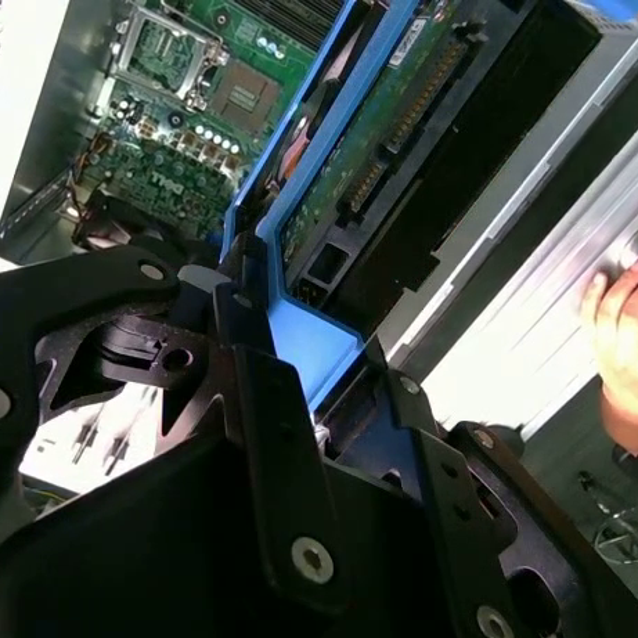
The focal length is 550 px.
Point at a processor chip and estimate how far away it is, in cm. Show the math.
Location: (244, 100)
Endpoints: (219, 85), (270, 109)
Span in pixels = sqrt((270 - 219)^2 + (109 - 85)^2) = 56 px
True span ≈ 4.0 cm
Distance = focal length * true span / span in pixels = 550 * 4.0 / 56 = 39.3 cm
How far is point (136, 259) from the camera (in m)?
0.11
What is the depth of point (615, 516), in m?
1.68
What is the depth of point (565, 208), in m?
0.27
